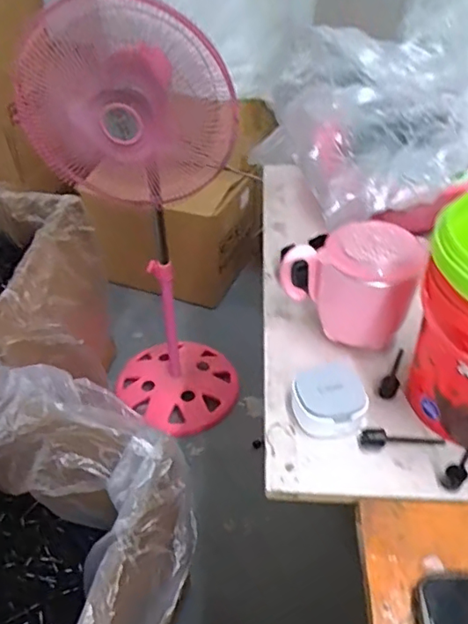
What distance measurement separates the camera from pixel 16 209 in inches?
48.57

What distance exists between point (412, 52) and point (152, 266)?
629 millimetres

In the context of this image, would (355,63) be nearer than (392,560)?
No

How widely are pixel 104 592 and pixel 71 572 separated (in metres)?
0.362

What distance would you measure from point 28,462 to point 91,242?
60.5 centimetres

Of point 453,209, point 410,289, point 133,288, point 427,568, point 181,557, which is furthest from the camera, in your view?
point 133,288

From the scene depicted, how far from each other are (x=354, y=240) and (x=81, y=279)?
80.7cm

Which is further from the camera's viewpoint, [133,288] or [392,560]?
[133,288]

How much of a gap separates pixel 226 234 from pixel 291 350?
107.2cm

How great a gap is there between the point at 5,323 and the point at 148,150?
381 mm

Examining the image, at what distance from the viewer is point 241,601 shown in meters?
1.093

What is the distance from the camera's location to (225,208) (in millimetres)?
1502

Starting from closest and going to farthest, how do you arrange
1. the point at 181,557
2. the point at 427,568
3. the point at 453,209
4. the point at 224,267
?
1. the point at 427,568
2. the point at 453,209
3. the point at 181,557
4. the point at 224,267

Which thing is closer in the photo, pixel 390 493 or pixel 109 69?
pixel 390 493

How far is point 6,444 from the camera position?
73.7cm

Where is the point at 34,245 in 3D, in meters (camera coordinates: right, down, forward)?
(-0.374, -0.124, 1.056)

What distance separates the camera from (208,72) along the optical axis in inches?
43.00

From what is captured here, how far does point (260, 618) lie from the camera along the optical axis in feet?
3.572

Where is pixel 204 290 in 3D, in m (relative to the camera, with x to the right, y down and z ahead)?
(-0.084, -0.057, 1.594)

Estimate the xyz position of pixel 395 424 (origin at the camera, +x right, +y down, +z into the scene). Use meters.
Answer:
(0.126, 0.088, 0.436)

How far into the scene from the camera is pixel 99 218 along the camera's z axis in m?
1.192

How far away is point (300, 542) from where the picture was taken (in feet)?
3.658

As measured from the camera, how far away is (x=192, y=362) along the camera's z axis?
4.628 feet
